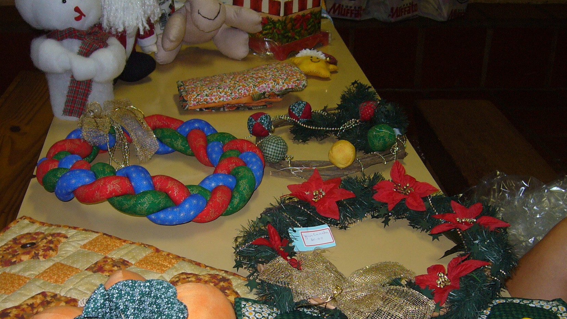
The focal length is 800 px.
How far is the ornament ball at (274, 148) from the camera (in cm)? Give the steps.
Edges: (268, 135), (281, 160)
True size ≈ 5.3 cm
Apparent size = sqrt((281 - 268)^2 + (160 - 135)^2) = 28 px
Depth = focal length * true size / apparent size = 800 * 5.3 / 28 = 151.4 cm
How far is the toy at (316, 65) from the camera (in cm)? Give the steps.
Edges: (290, 58), (335, 72)
True size ≈ 12.3 cm
Apparent size = sqrt((335 - 290)^2 + (72 - 58)^2) = 47 px
Depth = focal length * true size / apparent size = 800 * 12.3 / 47 = 209.4 cm
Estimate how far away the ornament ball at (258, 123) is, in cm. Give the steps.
Edges: (247, 124), (272, 124)
True size ≈ 5.0 cm
Apparent size = 272 - 247 = 25 px
Depth = focal length * true size / apparent size = 800 * 5.0 / 25 = 160.0 cm
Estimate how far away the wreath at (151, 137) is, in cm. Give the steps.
Edges: (57, 141), (256, 189)
True size ≈ 36.7 cm
Apparent size = sqrt((256 - 57)^2 + (189 - 141)^2) = 205 px
Depth = focal length * true size / apparent size = 800 * 36.7 / 205 = 143.2 cm
